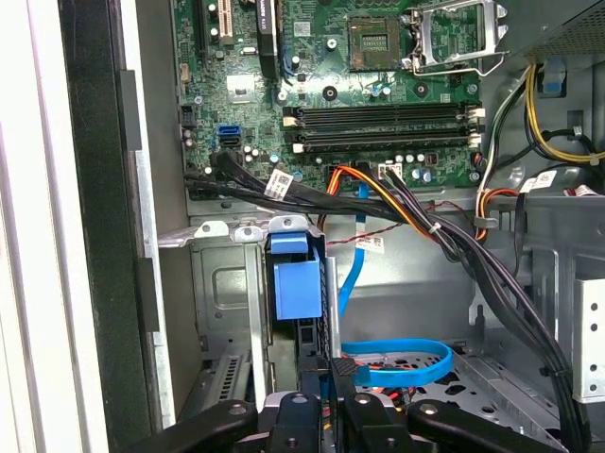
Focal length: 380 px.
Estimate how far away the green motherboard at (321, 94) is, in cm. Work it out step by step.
True size ≈ 24.5 cm
Edge pixels: (179, 94), (478, 94)
Size in the image = 478 − 179 = 299 px
Distance from the camera = focal length × true size / size in the image = 380 × 24.5 / 299 = 31.1 cm
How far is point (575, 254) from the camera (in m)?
0.22
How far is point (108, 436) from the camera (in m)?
0.16
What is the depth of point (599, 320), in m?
0.18
